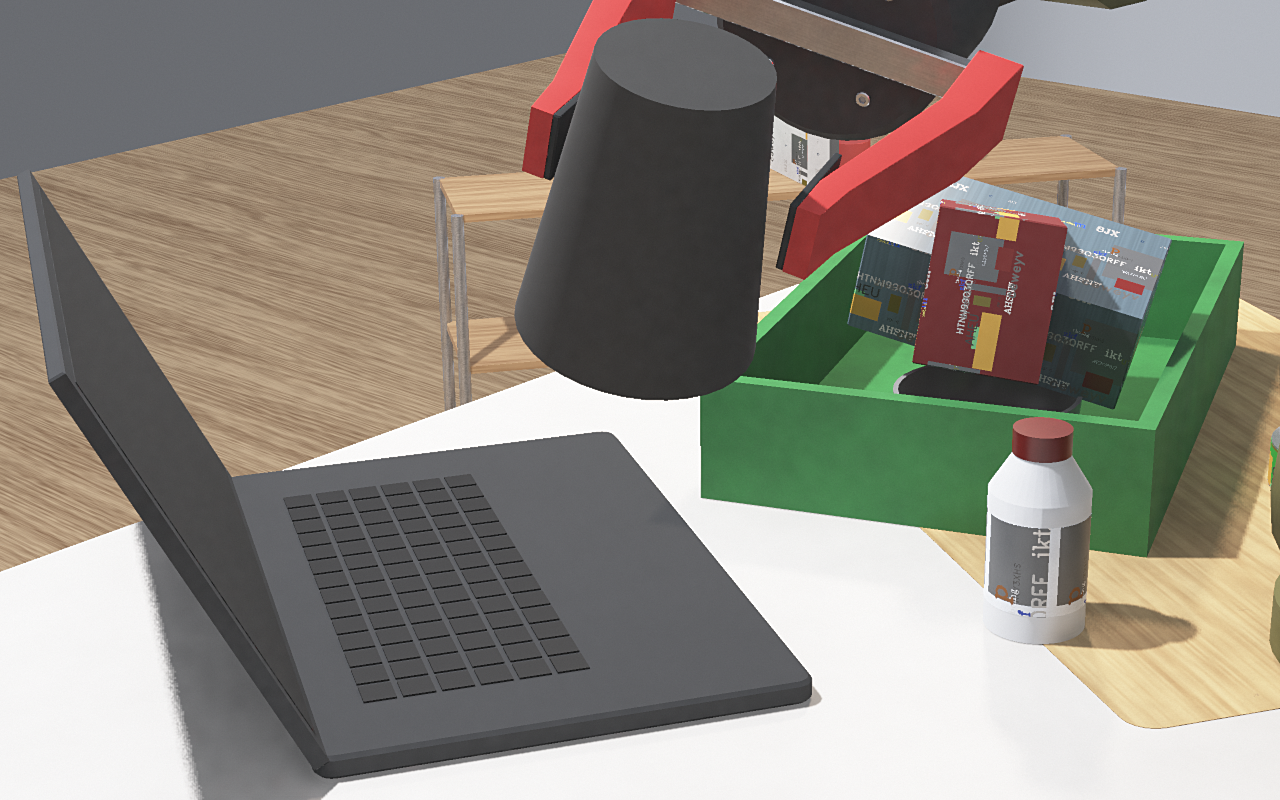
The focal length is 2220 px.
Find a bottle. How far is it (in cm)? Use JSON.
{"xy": [1037, 537], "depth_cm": 110.1}
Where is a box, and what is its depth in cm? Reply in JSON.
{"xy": [990, 291], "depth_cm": 127.0}
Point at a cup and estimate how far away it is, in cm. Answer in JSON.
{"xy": [656, 216], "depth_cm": 57.8}
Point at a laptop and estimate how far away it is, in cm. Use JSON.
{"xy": [415, 566], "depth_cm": 119.3}
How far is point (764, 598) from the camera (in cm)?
117.8
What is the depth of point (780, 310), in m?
1.397
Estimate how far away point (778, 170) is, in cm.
241.2
